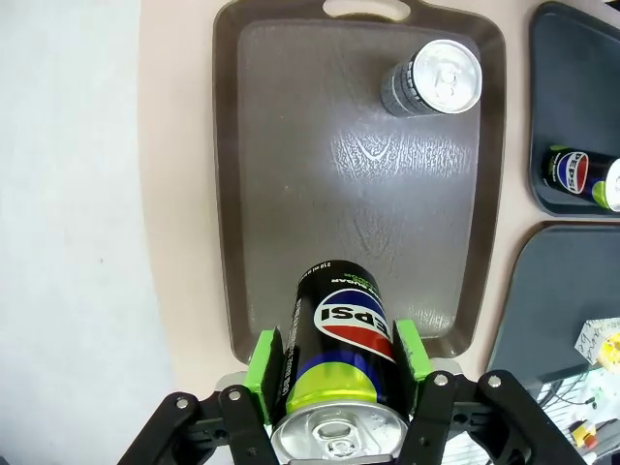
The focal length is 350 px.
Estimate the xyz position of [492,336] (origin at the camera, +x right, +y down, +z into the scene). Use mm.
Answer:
(239, 117, 426)

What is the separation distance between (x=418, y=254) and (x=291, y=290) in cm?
14.6

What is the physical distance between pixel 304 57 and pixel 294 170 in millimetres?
112

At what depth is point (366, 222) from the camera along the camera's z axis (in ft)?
1.172

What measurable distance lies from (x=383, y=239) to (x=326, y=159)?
10.3cm

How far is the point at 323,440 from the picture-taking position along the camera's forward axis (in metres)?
0.099

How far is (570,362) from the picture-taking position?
46.5 centimetres

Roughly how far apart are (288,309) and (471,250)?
21.9cm

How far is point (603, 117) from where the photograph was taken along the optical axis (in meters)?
0.322

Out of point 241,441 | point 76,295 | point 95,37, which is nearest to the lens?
point 241,441

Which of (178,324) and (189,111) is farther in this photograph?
(178,324)

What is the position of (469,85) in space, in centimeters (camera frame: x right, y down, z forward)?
(10.3, -11.2, 20.4)

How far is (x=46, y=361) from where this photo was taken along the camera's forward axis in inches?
16.67

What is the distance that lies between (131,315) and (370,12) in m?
0.433

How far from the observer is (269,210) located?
1.141 ft

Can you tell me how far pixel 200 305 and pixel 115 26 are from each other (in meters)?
0.328

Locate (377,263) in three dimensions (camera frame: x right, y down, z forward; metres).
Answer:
(0.065, 0.015, 0.375)

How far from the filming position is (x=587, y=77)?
303 millimetres

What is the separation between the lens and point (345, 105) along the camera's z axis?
314 mm

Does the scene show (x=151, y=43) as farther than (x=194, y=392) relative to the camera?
No

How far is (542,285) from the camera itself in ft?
1.315

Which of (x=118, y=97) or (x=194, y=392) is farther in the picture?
(x=194, y=392)

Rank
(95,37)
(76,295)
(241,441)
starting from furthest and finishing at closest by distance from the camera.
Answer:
(76,295) → (95,37) → (241,441)
